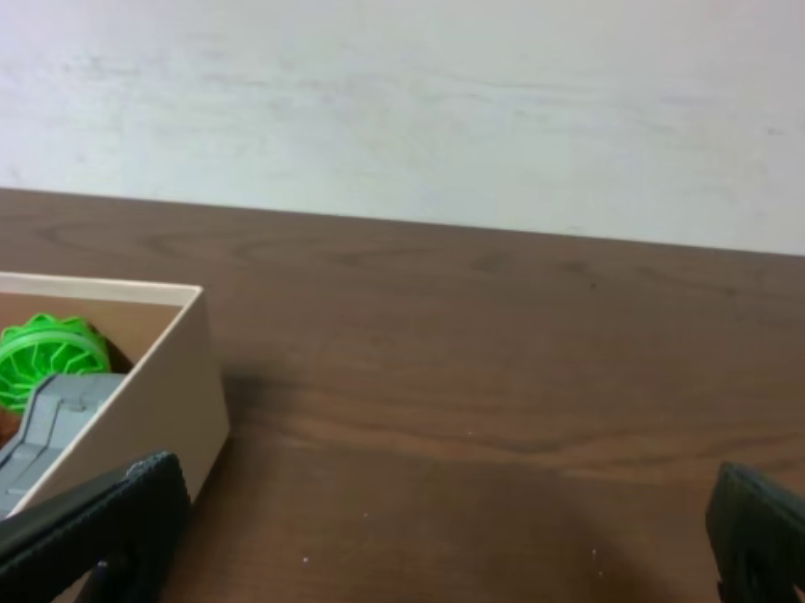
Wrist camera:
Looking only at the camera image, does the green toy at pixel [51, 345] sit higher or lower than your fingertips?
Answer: Higher.
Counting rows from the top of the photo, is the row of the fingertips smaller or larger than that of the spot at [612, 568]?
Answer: Smaller.
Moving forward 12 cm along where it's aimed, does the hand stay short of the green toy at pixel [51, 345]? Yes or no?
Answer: Yes.
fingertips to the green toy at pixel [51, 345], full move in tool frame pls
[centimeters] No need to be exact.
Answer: 19 cm to the left, 6 cm down, 16 cm forward.
